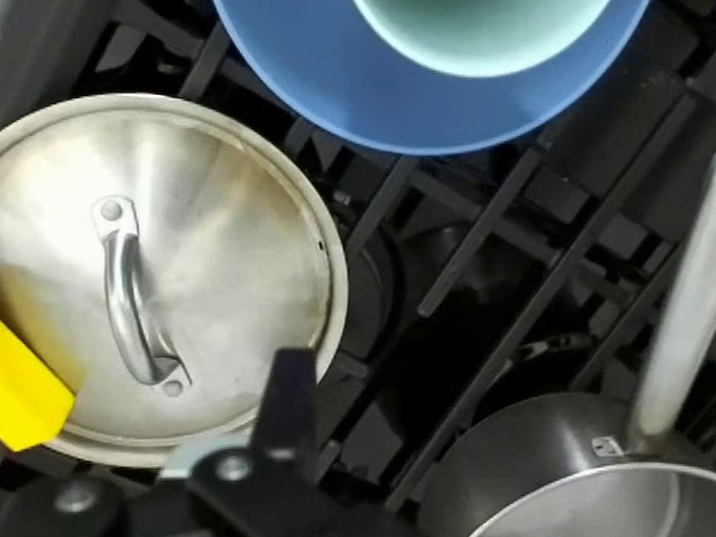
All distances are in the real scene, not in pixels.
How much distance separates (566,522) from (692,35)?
0.284 m

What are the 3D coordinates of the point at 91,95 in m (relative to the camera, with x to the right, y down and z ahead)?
(-0.119, -0.078, 0.401)

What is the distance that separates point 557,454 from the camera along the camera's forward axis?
416mm

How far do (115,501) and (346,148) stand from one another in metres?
0.330

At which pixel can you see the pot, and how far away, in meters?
[540, 464], 0.415 meters

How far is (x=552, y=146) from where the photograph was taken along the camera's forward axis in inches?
16.91

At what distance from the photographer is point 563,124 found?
42.2cm

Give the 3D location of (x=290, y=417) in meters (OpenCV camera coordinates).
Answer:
(-0.010, 0.022, 0.131)

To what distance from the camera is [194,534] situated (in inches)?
4.41

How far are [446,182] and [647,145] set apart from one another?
10.1cm

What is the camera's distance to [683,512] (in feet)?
1.683

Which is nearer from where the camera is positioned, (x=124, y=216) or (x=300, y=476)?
(x=300, y=476)

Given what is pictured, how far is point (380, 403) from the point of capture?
0.485m

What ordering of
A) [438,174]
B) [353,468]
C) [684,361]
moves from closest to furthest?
[684,361] → [438,174] → [353,468]

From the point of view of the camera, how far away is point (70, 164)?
0.397m

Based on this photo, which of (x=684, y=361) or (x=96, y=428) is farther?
(x=96, y=428)

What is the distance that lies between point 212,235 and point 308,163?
0.057 meters

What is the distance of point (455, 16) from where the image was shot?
0.322m
